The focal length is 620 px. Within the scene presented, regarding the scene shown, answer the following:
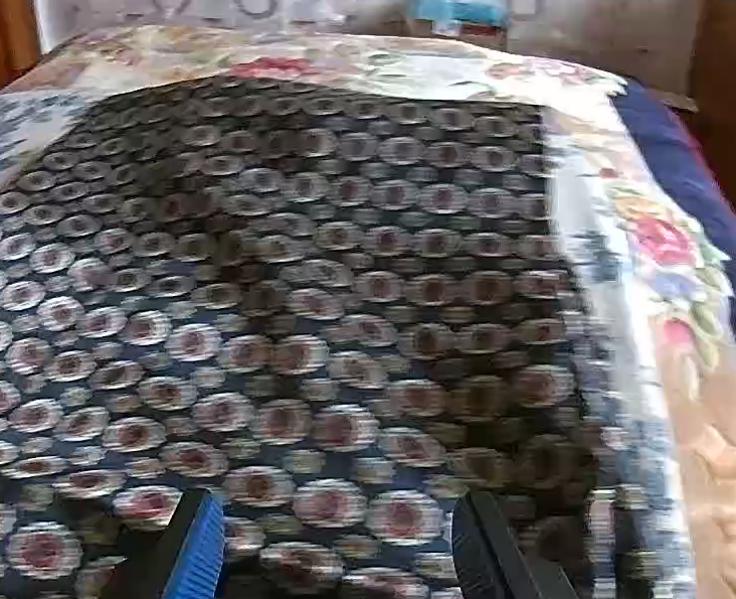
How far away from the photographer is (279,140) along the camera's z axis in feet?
1.027

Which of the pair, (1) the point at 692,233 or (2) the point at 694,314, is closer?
(2) the point at 694,314

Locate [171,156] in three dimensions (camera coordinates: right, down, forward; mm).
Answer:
(-101, -75, 309)

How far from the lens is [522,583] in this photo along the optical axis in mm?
82

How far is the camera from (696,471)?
564 mm

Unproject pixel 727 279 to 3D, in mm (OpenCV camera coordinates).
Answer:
(536, -40, 826)

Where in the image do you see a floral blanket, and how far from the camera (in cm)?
[675, 269], 83.3 cm

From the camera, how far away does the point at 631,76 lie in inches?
77.80

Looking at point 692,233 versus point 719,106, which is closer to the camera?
point 692,233

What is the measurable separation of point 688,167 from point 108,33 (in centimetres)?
137.6

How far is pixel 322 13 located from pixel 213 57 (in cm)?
80.0

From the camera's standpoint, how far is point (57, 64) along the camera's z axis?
124.7 centimetres

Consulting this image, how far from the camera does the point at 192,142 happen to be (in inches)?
12.45

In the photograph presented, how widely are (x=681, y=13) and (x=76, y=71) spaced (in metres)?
1.879

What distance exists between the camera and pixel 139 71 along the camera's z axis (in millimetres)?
1251

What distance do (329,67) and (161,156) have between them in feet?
3.555

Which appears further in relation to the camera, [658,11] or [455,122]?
[658,11]

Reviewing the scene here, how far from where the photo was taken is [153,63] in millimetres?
1287
